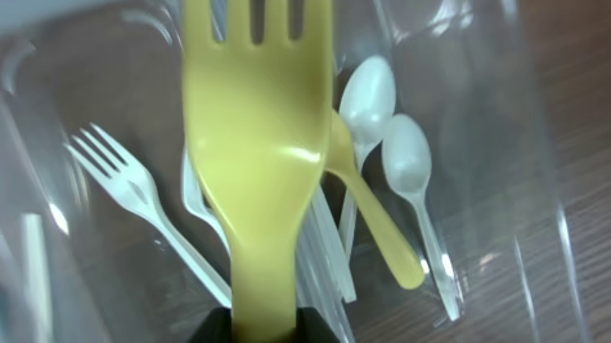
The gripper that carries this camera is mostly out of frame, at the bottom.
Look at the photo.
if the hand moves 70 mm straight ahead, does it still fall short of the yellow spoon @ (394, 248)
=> Yes
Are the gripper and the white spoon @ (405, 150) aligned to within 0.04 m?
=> No
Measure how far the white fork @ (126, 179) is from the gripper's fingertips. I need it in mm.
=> 193 mm
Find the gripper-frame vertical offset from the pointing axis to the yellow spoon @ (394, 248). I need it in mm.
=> 101 mm down
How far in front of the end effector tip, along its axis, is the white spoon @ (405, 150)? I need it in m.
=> 0.196 m
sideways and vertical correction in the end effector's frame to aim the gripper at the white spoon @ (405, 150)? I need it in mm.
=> 95 mm right, 36 mm down
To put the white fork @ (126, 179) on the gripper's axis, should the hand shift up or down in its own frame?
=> Down
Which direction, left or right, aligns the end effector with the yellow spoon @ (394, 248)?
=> Right
